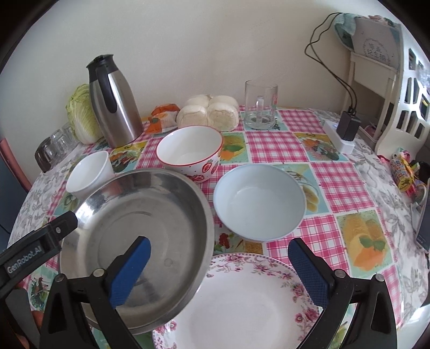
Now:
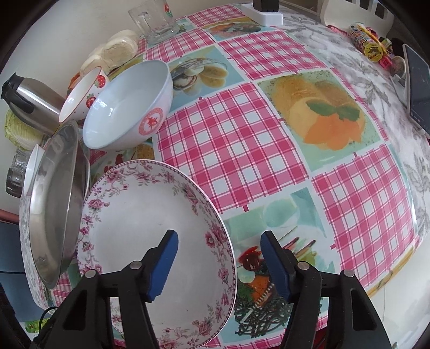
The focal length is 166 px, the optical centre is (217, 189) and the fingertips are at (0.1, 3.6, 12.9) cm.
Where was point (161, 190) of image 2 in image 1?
[271, 281]
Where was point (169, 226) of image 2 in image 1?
[269, 306]
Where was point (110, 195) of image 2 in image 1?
[219, 270]
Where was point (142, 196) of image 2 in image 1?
[251, 280]
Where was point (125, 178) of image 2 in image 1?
[243, 263]
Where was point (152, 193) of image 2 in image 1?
[261, 281]
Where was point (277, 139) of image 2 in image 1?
[341, 261]
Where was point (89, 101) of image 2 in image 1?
[206, 165]
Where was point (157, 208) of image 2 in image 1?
[262, 293]
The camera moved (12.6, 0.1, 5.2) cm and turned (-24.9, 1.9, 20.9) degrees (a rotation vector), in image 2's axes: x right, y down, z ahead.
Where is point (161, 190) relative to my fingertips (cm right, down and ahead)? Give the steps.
Same point in image 1: (271, 281)
Lens distortion: too large to triangulate
Depth ≈ 13.9 cm
Right of the camera ≈ -5.0 cm
Down from the camera ≈ 0.1 cm
Offset = (right, down, depth) − fingertips = (-5.0, 0.1, 13.9) − (0.1, 3.6, 12.9) = (-5.1, -3.5, 1.0) cm
Is that point where the fingertips would close? no
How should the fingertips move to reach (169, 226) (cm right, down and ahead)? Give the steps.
Same point in image 1: (269, 306)
Lens distortion: too large to triangulate
Depth ≈ 13.5 cm
Right of the camera ≈ -4.2 cm
Down from the camera ≈ 3.2 cm
Offset = (right, down, depth) − fingertips = (-4.2, 3.2, 13.5) − (0.1, 3.6, 12.9) = (-4.3, -0.4, 0.6) cm
Is that point where the fingertips would close? maybe
